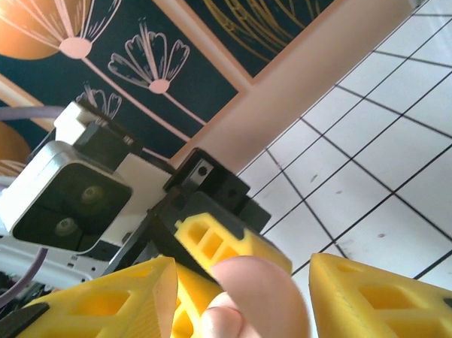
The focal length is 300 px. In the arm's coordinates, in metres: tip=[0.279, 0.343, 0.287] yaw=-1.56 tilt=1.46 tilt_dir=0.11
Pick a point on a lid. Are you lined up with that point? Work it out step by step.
Lid: at (262, 289)
Spot straight below the gripper: (246, 274)
Error right in the image ≈ 0.004 m
Error up in the image ≈ -0.006 m
Image right, in the arm's axes = (cos(yaw), sin(yaw)) = (cos(-1.56), sin(-1.56)) = (0.011, -1.000)
Image up, in the arm's axes = (-sin(yaw), cos(yaw)) = (1.000, 0.011)
Move = error right × image right + error up × image up = 0.004 × (0.011, -1.000) + (-0.006) × (1.000, 0.011) = (-0.006, -0.004) m
Target = tip + move = (0.279, 0.343) + (-0.006, -0.004) = (0.273, 0.339) m
Length of the move = √((-0.006)² + (-0.004)²) = 0.007 m
Lined up (within 0.02 m)? 0.007 < 0.02, so yes
